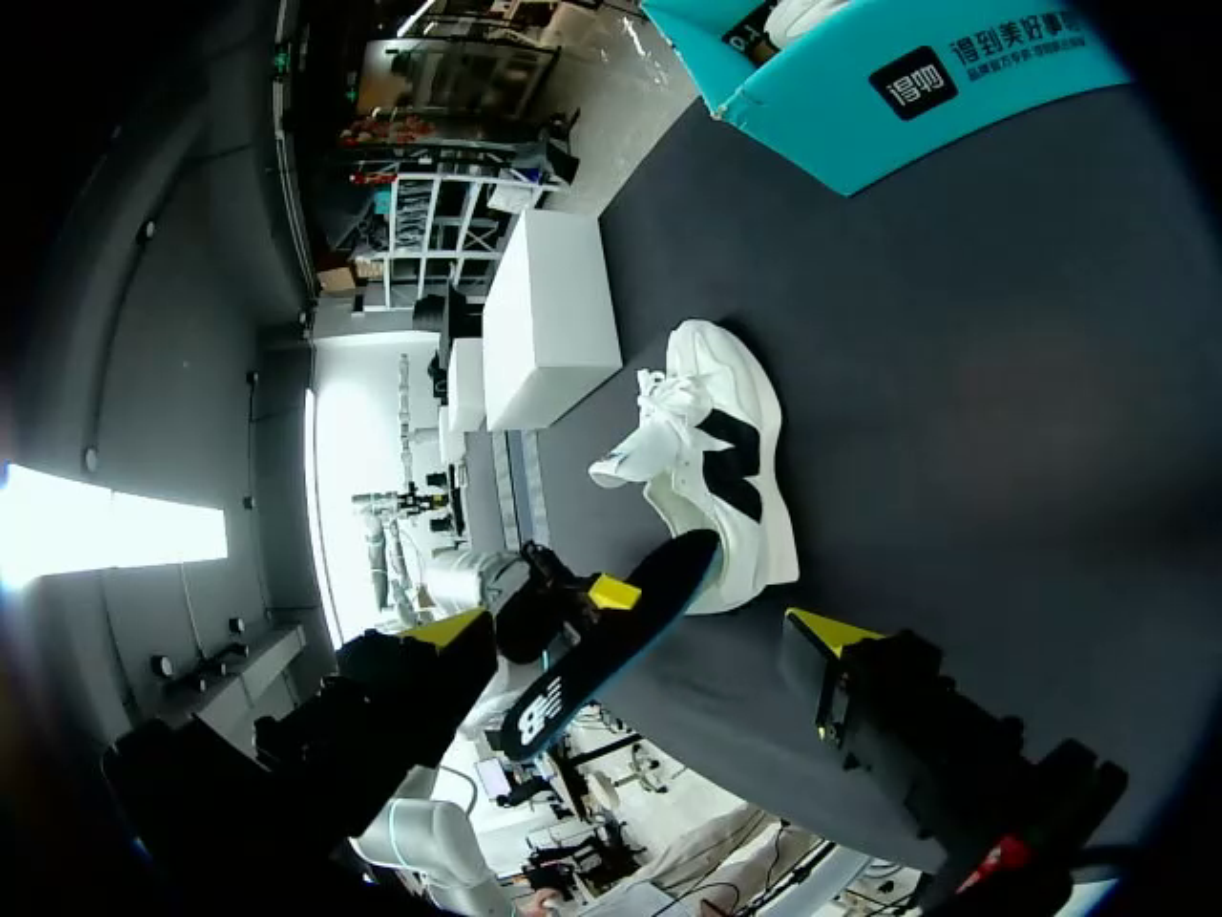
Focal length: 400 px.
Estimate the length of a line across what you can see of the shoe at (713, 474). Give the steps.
True size ≈ 25.1 cm
Endpoints: (640, 372), (790, 580)
Size in pixels = √((790 − 640)² + (580 − 372)²) = 256 px
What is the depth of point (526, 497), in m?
1.217
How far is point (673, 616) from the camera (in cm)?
28.1
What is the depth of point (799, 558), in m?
0.356
